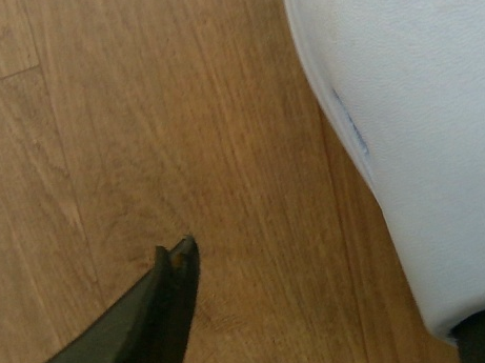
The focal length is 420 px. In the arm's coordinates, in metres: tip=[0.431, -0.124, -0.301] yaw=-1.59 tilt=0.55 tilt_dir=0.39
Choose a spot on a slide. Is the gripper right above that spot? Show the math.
Slide: at (467, 93)
Going straight down, the gripper lands at: (330, 223)
Gap right in the image ≈ 0.028 m
Gap up in the image ≈ 0.034 m
Image right, in the arm's axes = (cos(yaw), sin(yaw)) = (cos(-1.59), sin(-1.59)) = (-0.019, -1.000)
Image up, in the arm's axes = (-sin(yaw), cos(yaw)) = (1.000, -0.019)
Move = gap right × image right + gap up × image up = 0.028 × (-0.019, -1.000) + 0.034 × (1.000, -0.019) = (0.033, -0.029) m
Goal = tip + move = (0.431, -0.124) + (0.033, -0.029) = (0.464, -0.153) m
Length of the move = √(0.033² + (-0.029)²) = 0.044 m
Lined up (within 0.02 m)? 0.044 ≥ 0.02, so no
